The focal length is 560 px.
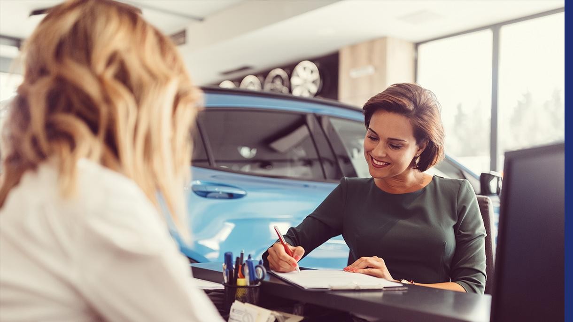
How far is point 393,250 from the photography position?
165cm

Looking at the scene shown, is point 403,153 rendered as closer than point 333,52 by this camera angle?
Yes

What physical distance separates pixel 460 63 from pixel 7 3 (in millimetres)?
5801

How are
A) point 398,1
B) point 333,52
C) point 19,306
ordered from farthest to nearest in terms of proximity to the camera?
point 333,52 > point 398,1 > point 19,306

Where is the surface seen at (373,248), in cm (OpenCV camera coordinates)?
(26, 26, 168)

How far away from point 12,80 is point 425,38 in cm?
685

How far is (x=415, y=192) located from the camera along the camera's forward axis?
172 cm

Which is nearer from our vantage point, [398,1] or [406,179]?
[406,179]

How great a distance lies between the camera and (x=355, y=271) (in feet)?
4.47

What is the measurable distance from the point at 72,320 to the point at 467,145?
6.56m

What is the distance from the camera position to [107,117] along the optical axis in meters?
0.67

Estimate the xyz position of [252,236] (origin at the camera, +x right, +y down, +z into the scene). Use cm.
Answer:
(-15, 34, 247)

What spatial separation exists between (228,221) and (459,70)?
203 inches

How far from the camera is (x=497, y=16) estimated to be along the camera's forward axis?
20.3 ft

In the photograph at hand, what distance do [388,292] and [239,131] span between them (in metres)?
1.67

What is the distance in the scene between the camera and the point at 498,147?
6.28 m

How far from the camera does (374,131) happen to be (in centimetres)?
177

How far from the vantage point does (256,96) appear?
272 cm

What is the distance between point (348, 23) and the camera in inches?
262

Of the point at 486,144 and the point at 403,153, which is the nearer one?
the point at 403,153

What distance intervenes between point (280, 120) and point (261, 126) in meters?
0.12

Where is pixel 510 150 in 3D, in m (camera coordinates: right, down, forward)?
(0.30, -0.01, 0.75)

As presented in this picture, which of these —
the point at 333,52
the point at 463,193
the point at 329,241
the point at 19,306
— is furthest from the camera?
the point at 333,52
